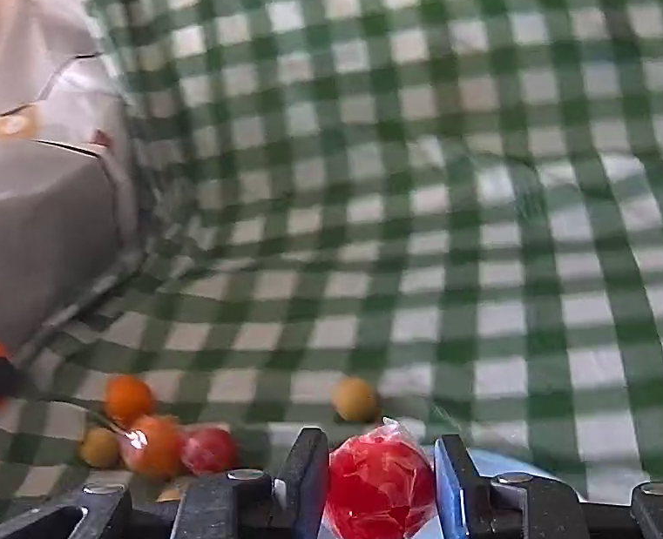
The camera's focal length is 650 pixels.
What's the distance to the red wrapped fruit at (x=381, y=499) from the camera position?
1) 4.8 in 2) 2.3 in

1)

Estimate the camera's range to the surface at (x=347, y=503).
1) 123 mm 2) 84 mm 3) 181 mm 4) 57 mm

1)

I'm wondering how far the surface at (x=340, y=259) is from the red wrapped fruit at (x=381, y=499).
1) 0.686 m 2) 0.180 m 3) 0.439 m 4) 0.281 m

3)

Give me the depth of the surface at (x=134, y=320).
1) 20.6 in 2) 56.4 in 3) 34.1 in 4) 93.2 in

1)

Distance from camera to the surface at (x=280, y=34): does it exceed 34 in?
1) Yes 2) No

2)

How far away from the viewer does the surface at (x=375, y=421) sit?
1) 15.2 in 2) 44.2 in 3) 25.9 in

1)

